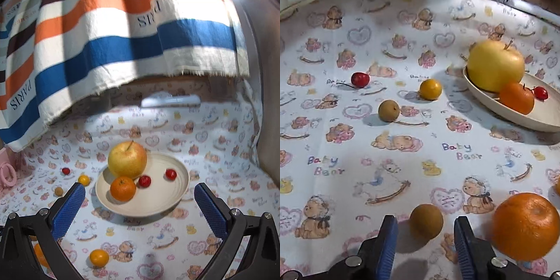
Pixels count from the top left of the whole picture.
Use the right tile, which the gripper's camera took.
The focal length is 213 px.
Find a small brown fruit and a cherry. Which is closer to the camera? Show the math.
Small brown fruit: at (426, 221), depth ≈ 12.3 cm
Cherry: at (359, 78), depth ≈ 26.4 cm
Compare the depths: 12.3 < 26.4
Closer: small brown fruit
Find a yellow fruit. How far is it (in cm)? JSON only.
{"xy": [430, 88], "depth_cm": 25.5}
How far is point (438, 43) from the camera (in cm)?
29.8
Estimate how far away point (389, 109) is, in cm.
21.5
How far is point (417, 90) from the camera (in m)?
0.286
